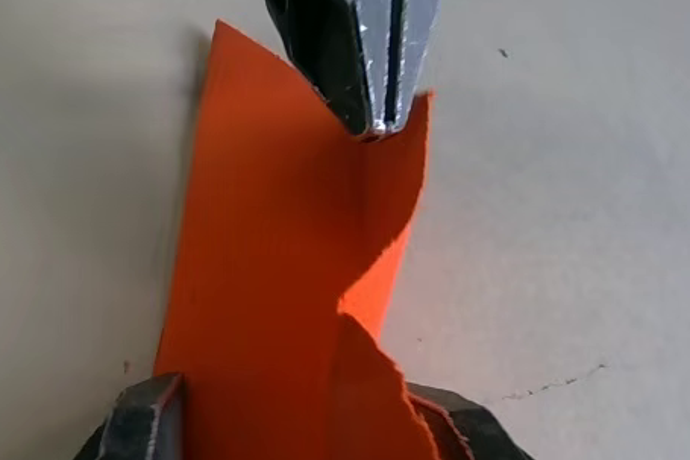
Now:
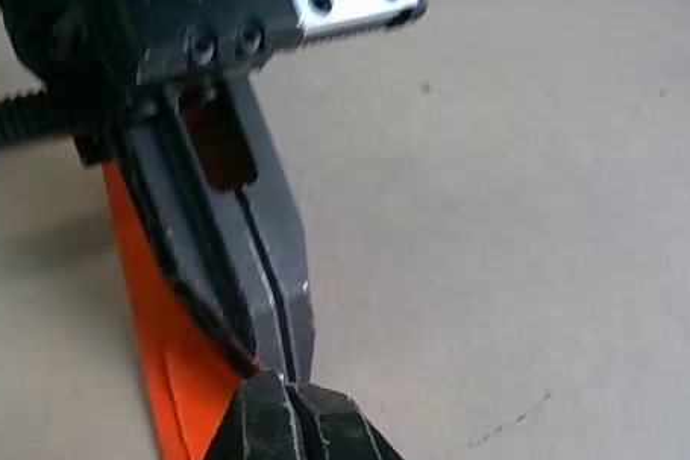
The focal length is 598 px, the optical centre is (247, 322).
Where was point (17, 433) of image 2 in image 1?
[22, 291]
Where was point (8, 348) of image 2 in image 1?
[31, 205]
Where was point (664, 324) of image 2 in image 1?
out of view
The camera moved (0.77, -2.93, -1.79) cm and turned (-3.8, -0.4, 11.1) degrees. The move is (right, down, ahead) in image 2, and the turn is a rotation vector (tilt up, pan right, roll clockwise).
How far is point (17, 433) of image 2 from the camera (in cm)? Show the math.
Same point in image 1: (22, 291)
Lens distortion: small
Corrected for the turn = (22, 291) rotated by (3.8, 0.4, -11.1) degrees = (20, 295)
Shift in y = 295 − 433 = -138 px
Pixels from centre = 295 − 322 = -27 px
Depth = (focal length × move down − pixels from centre × move ahead) ÷ shift = (598 × (-2.93) − (-27) × (-1.79)) ÷ (-138) = (-1752.14 − 48.33) ÷ (-138) = -1800.47 ÷ (-138) = 13.0 cm
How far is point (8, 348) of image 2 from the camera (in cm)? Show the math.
Same point in image 1: (31, 205)
Lens distortion: small
Corrected for the turn = (31, 205) rotated by (3.8, 0.4, -11.1) degrees = (10, 208)
Shift in y = 208 − 348 = -140 px
Pixels from centre = 208 − 322 = -114 px
Depth = (focal length × move down − pixels from centre × move ahead) ÷ shift = (598 × (-2.93) − (-114) × (-1.79)) ÷ (-140) = (-1752.14 − 204.06) ÷ (-140) = -1956.2 ÷ (-140) = 14.0 cm
